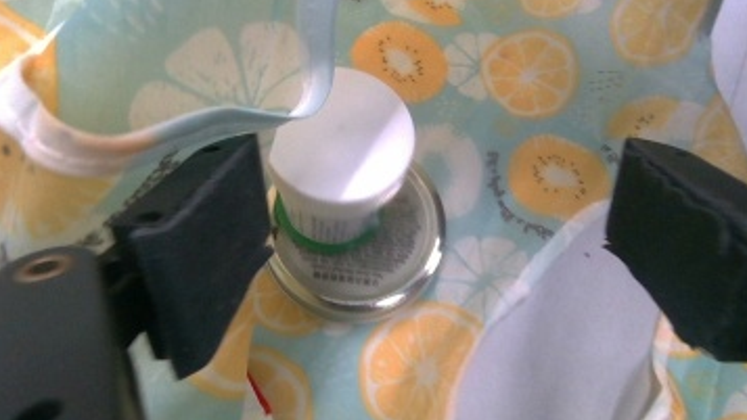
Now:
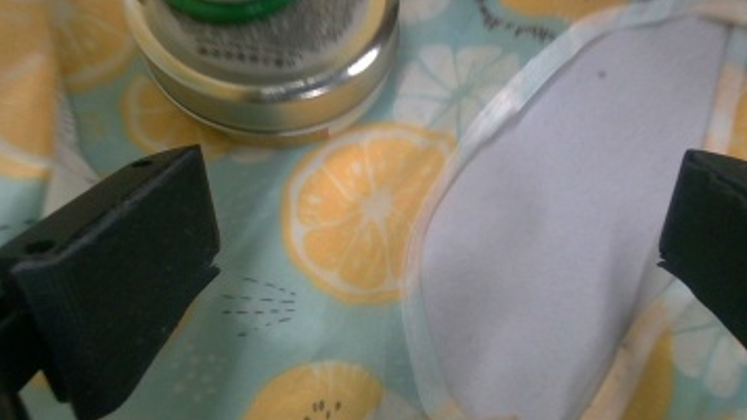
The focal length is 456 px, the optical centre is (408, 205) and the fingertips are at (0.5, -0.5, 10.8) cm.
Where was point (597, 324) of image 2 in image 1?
out of view
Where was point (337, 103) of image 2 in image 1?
[402, 299]
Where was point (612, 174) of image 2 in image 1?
[592, 338]
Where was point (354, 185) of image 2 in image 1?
[409, 351]
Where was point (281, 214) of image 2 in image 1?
[359, 374]
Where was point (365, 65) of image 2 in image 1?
[422, 277]
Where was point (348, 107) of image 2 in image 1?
[408, 299]
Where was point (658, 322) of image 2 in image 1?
out of view
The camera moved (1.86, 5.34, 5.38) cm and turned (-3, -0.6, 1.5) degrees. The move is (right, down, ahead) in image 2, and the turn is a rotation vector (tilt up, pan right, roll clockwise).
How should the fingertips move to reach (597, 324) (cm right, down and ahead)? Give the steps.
Same point in image 1: out of view, so can't triangulate
Depth ≈ 12.2 cm
Right of the camera = (x - centre x) * depth / focal length = (597 - 408) * 12.2 / 456 = 5.1 cm
Down from the camera = (y - centre y) * depth / focal length = (324 - 205) * 12.2 / 456 = 3.2 cm
From the fingertips = (right, down, depth) - fingertips = (5.1, 3.2, 12.2) - (0.5, -0.5, 10.8) = (4.6, 3.7, 1.4) cm
Between the fingers? no
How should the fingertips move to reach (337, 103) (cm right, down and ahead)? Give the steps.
Same point in image 1: (402, 299)
Lens distortion: small
Corrected for the turn = (402, 299) rotated by (3, 0.6, -1.5) degrees = (409, 274)
Parallax in y = 274 - 103 = 171 px
Pixels from centre = 274 - 205 = 69 px
Depth = (focal length * move down - pixels from centre * move ahead) / parallax = (456 * 5.34 - 69 * 5.38) / 171 = (2435.04 - 371.22) / 171 = 2063.82 / 171 = 12.1 cm
Right of the camera = (x - centre x) * depth / focal length = (337 - 408) * 12.1 / 456 = -1.9 cm
Down from the camera = (y - centre y) * depth / focal length = (103 - 205) * 12.1 / 456 = -2.7 cm
From the fingertips = (right, down, depth) - fingertips = (-1.9, -2.7, 12.1) - (0.5, -0.5, 10.8) = (-2.4, -2.2, 1.3) cm
Between the fingers? no
